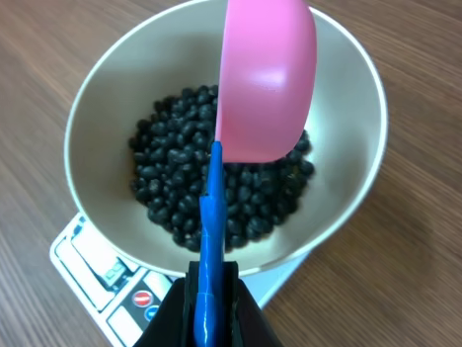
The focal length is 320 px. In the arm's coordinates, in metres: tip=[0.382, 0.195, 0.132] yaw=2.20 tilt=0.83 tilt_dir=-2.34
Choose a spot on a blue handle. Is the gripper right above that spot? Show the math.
Blue handle: pixel (208, 310)
Spot straight below the gripper: (210, 295)
Offset right in the image ≈ 0.004 m
Offset up in the image ≈ -0.004 m
Image right, in the arm's axes = (cos(yaw), sin(yaw)) = (cos(2.20), sin(2.20)) = (-0.589, 0.808)
Image up, in the arm's axes = (-sin(yaw), cos(yaw)) = (-0.808, -0.589)
Move = offset right × image right + offset up × image up = 0.004 × (-0.589, 0.808) + (-0.004) × (-0.808, -0.589) = (0.001, 0.006) m
Goal = tip + move = (0.382, 0.195) + (0.001, 0.006) = (0.383, 0.201) m
Length of the move = √(0.001² + 0.006²) = 0.006 m
Lined up (within 0.02 m)? 0.006 < 0.02, so yes
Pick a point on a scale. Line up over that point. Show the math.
Scale: pixel (120, 291)
Spot straight below the gripper: (210, 295)
Offset right in the image ≈ -0.090 m
Offset up in the image ≈ 0.006 m
Image right, in the arm's axes = (cos(yaw), sin(yaw)) = (cos(2.20), sin(2.20)) = (-0.589, 0.808)
Image up, in the arm's axes = (-sin(yaw), cos(yaw)) = (-0.808, -0.589)
Move = offset right × image right + offset up × image up = -0.090 × (-0.589, 0.808) + 0.006 × (-0.808, -0.589) = (0.048, -0.076) m
Goal = tip + move = (0.382, 0.195) + (0.048, -0.076) = (0.430, 0.119) m
Length of the move = √(0.048² + (-0.076)²) = 0.090 m
Lined up already (within 0.02 m)? 0.090 ≥ 0.02, so no
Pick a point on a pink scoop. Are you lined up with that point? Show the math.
Pink scoop: pixel (269, 43)
Spot straight below the gripper: (210, 295)
Offset right in the image ≈ 0.023 m
Offset up in the image ≈ 0.084 m
Image right, in the arm's axes = (cos(yaw), sin(yaw)) = (cos(2.20), sin(2.20)) = (-0.589, 0.808)
Image up, in the arm's axes = (-sin(yaw), cos(yaw)) = (-0.808, -0.589)
Move = offset right × image right + offset up × image up = 0.023 × (-0.589, 0.808) + 0.084 × (-0.808, -0.589) = (-0.081, -0.031) m
Goal = tip + move = (0.382, 0.195) + (-0.081, -0.031) = (0.301, 0.164) m
Length of the move = √((-0.081)² + (-0.031)²) = 0.087 m
Lined up (within 0.02 m)? 0.087 ≥ 0.02, so no
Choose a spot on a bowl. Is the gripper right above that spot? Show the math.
Bowl: pixel (162, 59)
Spot straight below the gripper: (210, 295)
Offset right in the image ≈ -0.048 m
Offset up in the image ≈ 0.152 m
Image right, in the arm's axes = (cos(yaw), sin(yaw)) = (cos(2.20), sin(2.20)) = (-0.589, 0.808)
Image up, in the arm's axes = (-sin(yaw), cos(yaw)) = (-0.808, -0.589)
Move = offset right × image right + offset up × image up = -0.048 × (-0.589, 0.808) + 0.152 × (-0.808, -0.589) = (-0.095, -0.128) m
Goal = tip + move = (0.382, 0.195) + (-0.095, -0.128) = (0.287, 0.067) m
Length of the move = √((-0.095)² + (-0.128)²) = 0.159 m
Lined up (within 0.02 m)? 0.159 ≥ 0.02, so no
